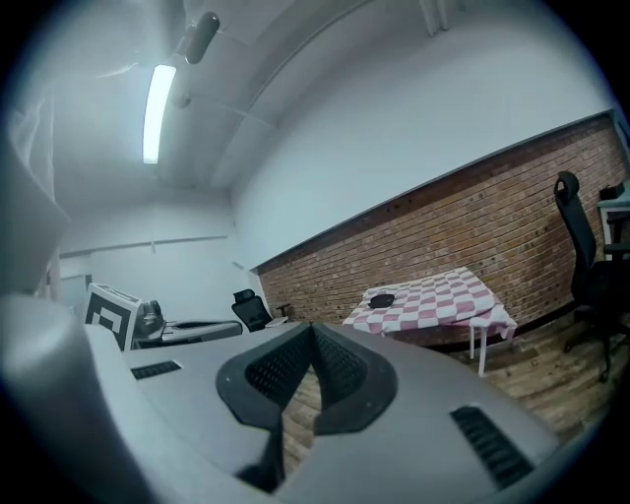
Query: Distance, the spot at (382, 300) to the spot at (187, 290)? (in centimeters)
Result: 256 centimetres
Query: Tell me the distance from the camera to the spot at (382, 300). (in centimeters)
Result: 86 centimetres
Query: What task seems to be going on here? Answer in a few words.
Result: Unclear; the gripper appears empty
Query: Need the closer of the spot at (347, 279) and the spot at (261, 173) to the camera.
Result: The spot at (347, 279)
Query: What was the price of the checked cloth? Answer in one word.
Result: Unknown
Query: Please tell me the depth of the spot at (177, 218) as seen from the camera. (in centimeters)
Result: 196 centimetres
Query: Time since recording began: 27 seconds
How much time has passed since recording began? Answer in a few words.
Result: 27 seconds
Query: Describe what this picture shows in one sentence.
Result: A wide-angle view past a grey and black gripper shows a room with a brick lower wall, a table with a pink and white checked cloth, black office chairs, a wood-look floor and a long ceiling light.
